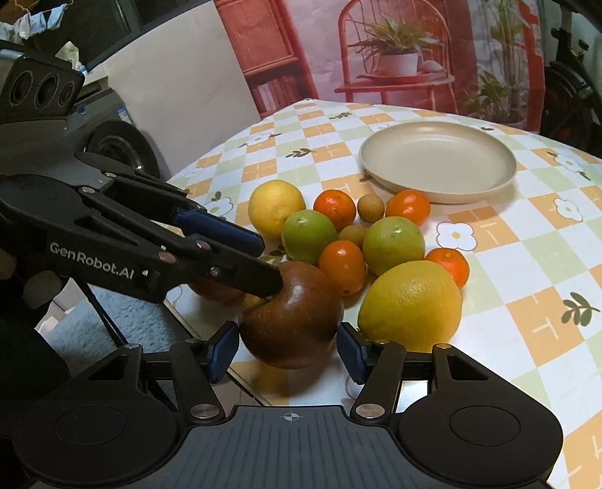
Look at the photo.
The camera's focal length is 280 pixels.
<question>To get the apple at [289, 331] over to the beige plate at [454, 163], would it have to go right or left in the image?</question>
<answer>right</answer>
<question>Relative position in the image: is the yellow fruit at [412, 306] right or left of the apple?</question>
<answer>right</answer>
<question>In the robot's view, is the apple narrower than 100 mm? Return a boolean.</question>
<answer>true</answer>
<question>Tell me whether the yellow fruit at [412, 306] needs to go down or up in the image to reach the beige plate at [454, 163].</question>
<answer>up</answer>
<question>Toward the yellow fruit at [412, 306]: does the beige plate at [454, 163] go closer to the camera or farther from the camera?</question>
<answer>closer</answer>
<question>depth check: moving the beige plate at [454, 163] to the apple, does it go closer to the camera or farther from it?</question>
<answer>closer</answer>
